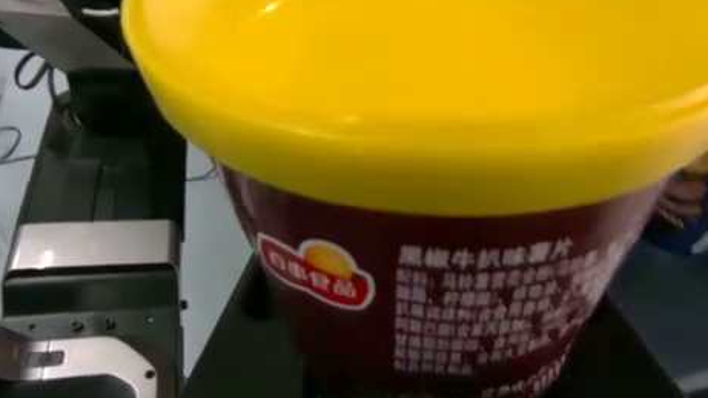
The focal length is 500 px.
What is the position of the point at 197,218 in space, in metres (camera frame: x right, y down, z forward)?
(-0.432, 0.055, 1.401)

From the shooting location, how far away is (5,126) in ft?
5.021

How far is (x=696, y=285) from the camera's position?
35.9 centimetres

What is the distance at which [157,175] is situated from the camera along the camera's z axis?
1.578ft

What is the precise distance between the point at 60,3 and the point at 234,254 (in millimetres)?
995

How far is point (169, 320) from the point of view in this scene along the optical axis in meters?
0.411

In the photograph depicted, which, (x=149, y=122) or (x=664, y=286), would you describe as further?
(x=149, y=122)

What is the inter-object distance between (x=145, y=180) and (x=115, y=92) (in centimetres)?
8.4

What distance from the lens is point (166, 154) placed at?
499mm

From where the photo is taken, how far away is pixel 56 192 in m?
0.446

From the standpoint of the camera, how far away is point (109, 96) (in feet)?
1.512

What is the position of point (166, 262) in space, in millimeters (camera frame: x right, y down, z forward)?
(-157, 53, 427)

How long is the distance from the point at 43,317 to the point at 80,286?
0.034m

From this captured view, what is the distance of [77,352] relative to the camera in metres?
0.369

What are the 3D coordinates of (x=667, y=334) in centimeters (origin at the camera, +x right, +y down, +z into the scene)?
(20.5, 8.9, 32.8)

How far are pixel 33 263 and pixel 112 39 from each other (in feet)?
0.628

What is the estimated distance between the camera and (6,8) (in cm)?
39.1

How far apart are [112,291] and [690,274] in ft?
1.451

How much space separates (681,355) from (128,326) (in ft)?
1.292
